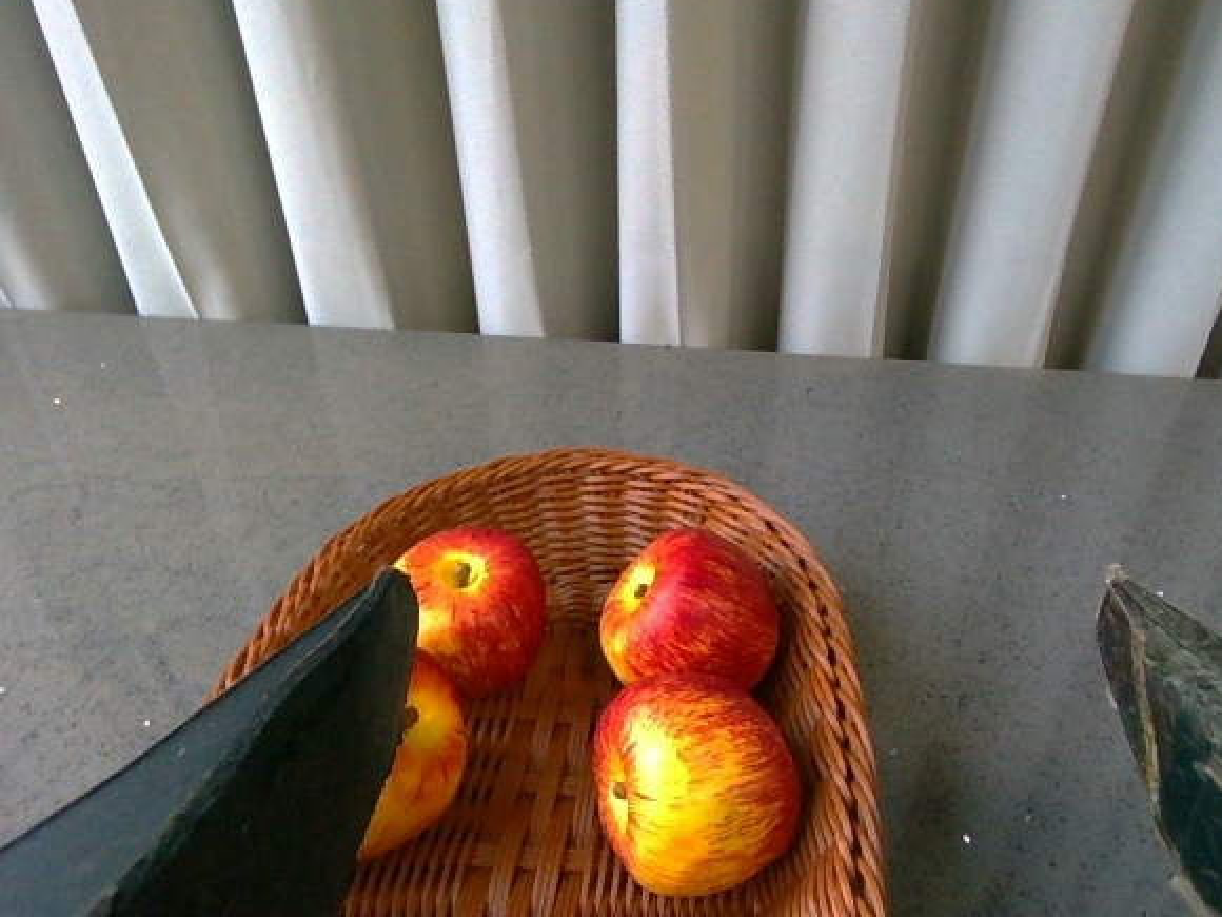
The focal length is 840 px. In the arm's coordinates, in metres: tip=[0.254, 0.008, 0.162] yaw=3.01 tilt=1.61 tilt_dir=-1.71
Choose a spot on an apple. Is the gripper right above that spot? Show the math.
Apple: pixel (696, 770)
Going straight down, the gripper lands: below the picture
Error right in the picture ≈ 0.004 m
Error up in the picture ≈ 0.103 m
Picture right, in the arm's axes = (cos(yaw), sin(yaw)) = (cos(3.01), sin(3.01)) = (-0.991, 0.131)
Picture up, in the arm's axes = (-sin(yaw), cos(yaw)) = (-0.131, -0.991)
Move = error right * picture right + error up * picture up = 0.004 * (-0.991, 0.131) + 0.103 * (-0.131, -0.991) = (-0.017, -0.102) m
Goal = tip + move = (0.254, 0.008) + (-0.017, -0.102) = (0.237, -0.094) m
Distance to move = sqrt((-0.017)^2 + (-0.102)^2) = 0.103 m
Lined up (within 0.02 m)? 0.103 >= 0.02, so no
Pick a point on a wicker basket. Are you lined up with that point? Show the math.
Wicker basket: pixel (517, 844)
Going straight down, the gripper lands: below the picture
Error right in the picture ≈ -0.059 m
Error up in the picture ≈ 0.124 m
Picture right, in the arm's axes = (cos(yaw), sin(yaw)) = (cos(3.01), sin(3.01)) = (-0.991, 0.131)
Picture up, in the arm's axes = (-sin(yaw), cos(yaw)) = (-0.131, -0.991)
Move = error right * picture right + error up * picture up = -0.059 * (-0.991, 0.131) + 0.124 * (-0.131, -0.991) = (0.042, -0.131) m
Goal = tip + move = (0.254, 0.008) + (0.042, -0.131) = (0.296, -0.123) m
Distance to move = sqrt(0.042^2 + (-0.131)^2) = 0.138 m
Lined up (within 0.02 m)? 0.138 >= 0.02, so no
